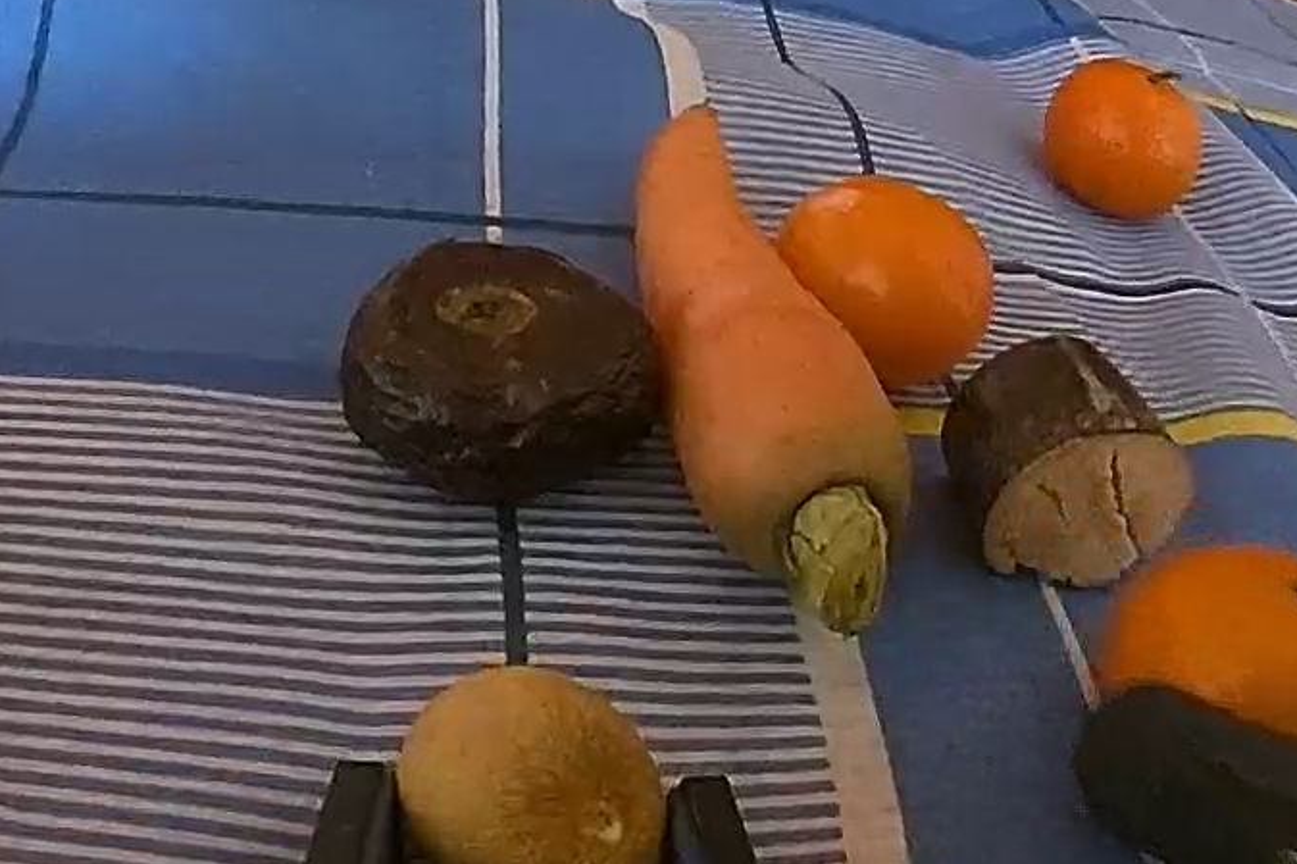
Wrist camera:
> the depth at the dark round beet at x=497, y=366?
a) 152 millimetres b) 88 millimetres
a
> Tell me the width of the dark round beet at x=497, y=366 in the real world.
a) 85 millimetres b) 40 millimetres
b
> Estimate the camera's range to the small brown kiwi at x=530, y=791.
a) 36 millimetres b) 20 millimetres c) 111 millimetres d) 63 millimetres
c
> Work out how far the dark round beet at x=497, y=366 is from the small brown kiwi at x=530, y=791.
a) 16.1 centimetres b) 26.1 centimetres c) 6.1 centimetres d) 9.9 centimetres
c
